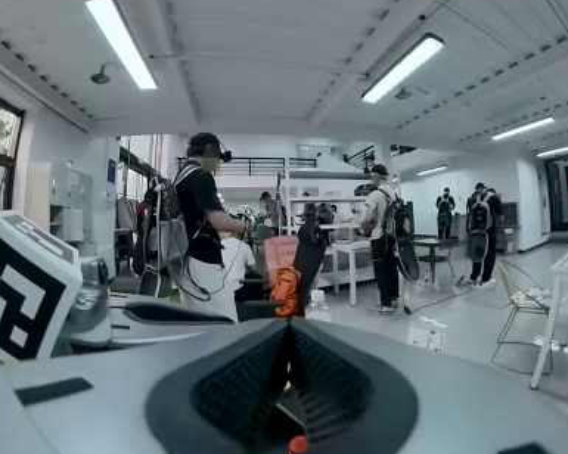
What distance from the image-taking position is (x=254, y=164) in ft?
14.55

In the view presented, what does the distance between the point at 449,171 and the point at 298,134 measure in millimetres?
3432

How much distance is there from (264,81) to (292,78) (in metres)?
0.36

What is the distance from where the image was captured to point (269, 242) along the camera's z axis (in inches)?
117.26

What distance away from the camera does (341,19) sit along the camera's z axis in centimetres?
148.3

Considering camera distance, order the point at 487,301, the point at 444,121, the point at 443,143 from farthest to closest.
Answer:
the point at 443,143, the point at 444,121, the point at 487,301

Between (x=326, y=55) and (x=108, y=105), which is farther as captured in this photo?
(x=108, y=105)

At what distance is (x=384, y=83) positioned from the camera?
1938 millimetres

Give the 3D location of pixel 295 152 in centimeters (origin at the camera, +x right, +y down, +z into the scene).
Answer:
(24.1, -156.2, 450.5)

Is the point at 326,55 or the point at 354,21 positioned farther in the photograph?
the point at 326,55

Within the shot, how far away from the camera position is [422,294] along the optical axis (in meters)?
2.74

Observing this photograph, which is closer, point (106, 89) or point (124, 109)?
point (106, 89)

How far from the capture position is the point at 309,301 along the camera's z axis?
59.76 inches

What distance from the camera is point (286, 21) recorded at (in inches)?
60.48

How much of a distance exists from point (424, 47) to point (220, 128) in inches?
118.44

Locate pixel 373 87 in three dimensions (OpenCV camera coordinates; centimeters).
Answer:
(97.3, -151.2, 205.3)

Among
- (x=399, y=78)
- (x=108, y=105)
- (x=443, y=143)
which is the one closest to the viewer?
(x=399, y=78)

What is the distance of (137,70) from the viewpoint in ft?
5.15

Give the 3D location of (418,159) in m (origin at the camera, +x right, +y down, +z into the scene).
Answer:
(3.121, -1.537, 4.542)

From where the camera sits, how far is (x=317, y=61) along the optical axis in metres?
2.10

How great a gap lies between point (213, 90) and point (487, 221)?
4.25 metres

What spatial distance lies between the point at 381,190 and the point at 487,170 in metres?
3.53

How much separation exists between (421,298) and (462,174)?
317.3 centimetres
